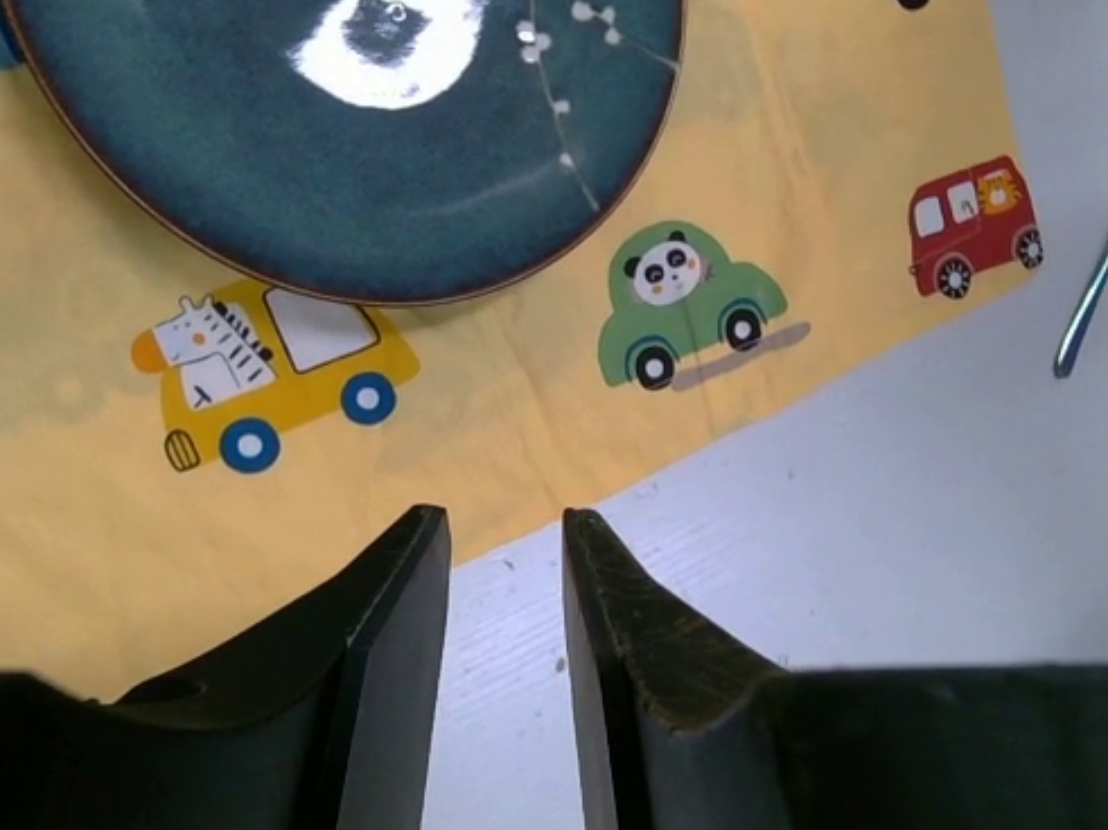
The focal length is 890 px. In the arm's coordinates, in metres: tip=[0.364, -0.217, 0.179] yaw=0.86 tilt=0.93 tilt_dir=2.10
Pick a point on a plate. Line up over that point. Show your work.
Plate: at (328, 77)
Spot straight below the gripper: (327, 463)
Error right in the image ~ -0.001 m
Error up in the image ~ 0.125 m
Image right, in the arm's axes = (cos(yaw), sin(yaw)) = (cos(0.86), sin(0.86)) = (0.652, 0.758)
Image up, in the arm's axes = (-sin(yaw), cos(yaw)) = (-0.758, 0.652)
Move = error right * image right + error up * image up = -0.001 * (0.652, 0.758) + 0.125 * (-0.758, 0.652) = (-0.095, 0.081) m
Goal = tip + move = (0.364, -0.217) + (-0.095, 0.081) = (0.269, -0.136) m
Length of the move = sqrt((-0.095)**2 + 0.081**2) = 0.125 m
Already lined up (within 0.02 m)? 0.125 >= 0.02, so no
